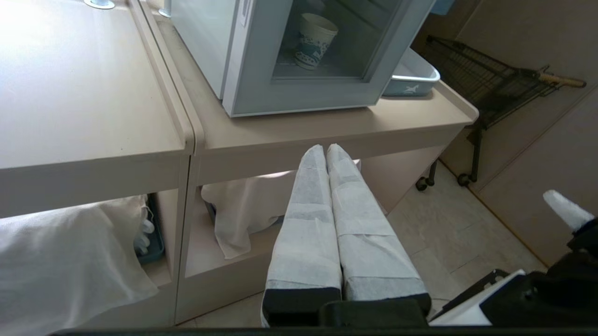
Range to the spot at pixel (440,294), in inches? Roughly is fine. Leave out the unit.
64
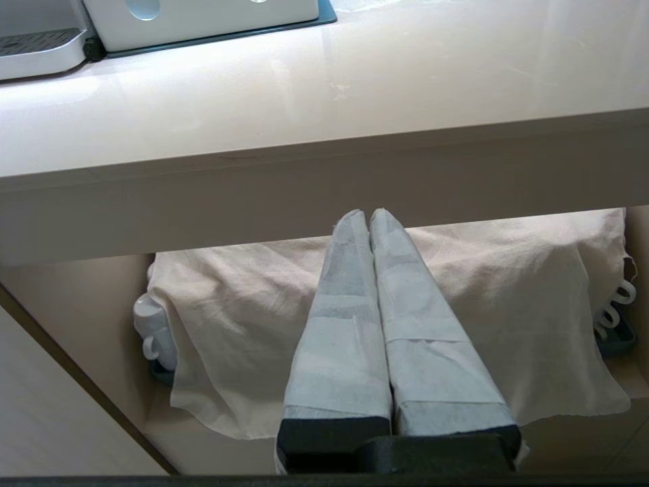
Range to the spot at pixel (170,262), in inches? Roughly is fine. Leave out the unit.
29
